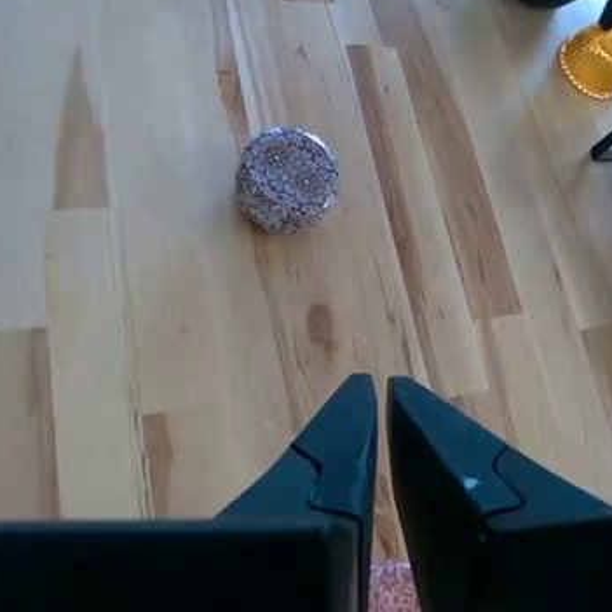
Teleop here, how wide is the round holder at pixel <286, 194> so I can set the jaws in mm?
61

